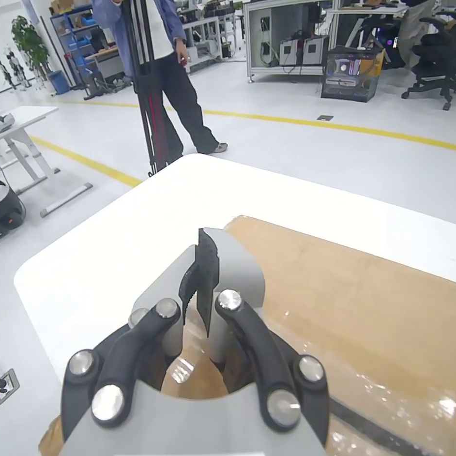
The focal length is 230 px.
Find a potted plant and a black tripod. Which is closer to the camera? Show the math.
Potted plant: at (30, 43), depth ≈ 434.5 cm
Black tripod: at (148, 91), depth ≈ 129.4 cm
Comparison: 129.4 < 434.5
Closer to the camera: black tripod
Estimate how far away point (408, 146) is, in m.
1.461
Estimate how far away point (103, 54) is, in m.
3.994
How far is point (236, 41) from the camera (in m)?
4.011
